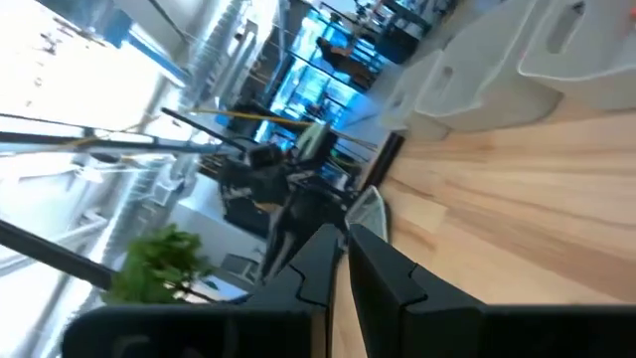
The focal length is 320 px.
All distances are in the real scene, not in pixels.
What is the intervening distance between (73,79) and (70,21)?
488 millimetres

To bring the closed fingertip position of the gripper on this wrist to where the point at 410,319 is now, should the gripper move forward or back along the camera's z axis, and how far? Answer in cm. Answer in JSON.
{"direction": "back", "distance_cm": 4.9}

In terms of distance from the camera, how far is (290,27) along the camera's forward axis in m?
4.836

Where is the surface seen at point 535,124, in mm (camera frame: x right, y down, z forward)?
(250, -65, 364)

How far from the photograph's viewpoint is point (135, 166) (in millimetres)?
4314

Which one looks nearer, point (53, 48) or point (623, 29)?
point (623, 29)

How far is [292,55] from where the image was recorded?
16.055 ft

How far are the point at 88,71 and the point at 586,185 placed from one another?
3391 millimetres

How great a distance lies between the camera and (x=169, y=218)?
4.794 meters

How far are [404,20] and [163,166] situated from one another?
4.275m

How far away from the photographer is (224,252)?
5.187m

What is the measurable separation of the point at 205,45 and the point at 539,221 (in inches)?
178.84

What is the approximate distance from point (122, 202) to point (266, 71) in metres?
2.770

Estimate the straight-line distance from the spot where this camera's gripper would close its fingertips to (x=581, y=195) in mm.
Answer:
267

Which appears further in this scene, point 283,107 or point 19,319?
point 283,107

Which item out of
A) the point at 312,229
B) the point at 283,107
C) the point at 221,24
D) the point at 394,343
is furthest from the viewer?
the point at 283,107

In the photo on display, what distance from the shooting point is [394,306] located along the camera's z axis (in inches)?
2.68

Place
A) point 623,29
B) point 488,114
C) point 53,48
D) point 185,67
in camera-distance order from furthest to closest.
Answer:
point 185,67 > point 53,48 > point 488,114 > point 623,29

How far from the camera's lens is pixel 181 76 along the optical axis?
393.4 centimetres

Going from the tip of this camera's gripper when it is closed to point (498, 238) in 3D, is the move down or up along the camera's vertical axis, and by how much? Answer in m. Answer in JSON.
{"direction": "down", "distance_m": 0.040}

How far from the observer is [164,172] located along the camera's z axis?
15.580 ft

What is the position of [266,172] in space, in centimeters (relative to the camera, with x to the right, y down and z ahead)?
(-9.1, -1.7, 60.6)

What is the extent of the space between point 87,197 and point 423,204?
14.424 feet

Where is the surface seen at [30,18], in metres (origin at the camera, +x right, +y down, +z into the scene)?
(-1.886, -1.081, 2.119)

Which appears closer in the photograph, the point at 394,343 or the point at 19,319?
the point at 394,343

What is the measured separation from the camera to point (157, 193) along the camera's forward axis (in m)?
4.727

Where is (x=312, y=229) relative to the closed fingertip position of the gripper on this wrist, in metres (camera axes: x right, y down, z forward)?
(-0.021, 0.149, 1.030)
